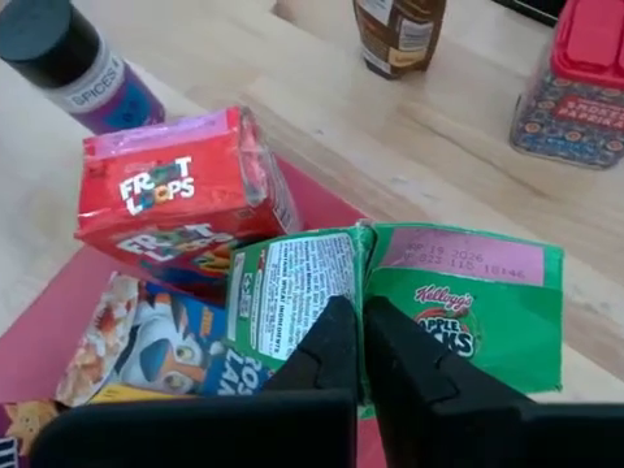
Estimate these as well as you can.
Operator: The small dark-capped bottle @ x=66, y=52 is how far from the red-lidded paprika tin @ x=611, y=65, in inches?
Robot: About 10.2 in
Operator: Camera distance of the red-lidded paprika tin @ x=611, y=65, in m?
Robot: About 0.188 m
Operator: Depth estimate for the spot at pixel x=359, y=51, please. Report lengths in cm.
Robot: About 30.6 cm
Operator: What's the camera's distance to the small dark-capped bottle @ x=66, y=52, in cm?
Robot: About 21.2 cm
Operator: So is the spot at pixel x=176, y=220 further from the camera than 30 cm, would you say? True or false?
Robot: False
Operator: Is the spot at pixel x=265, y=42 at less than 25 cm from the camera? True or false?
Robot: False
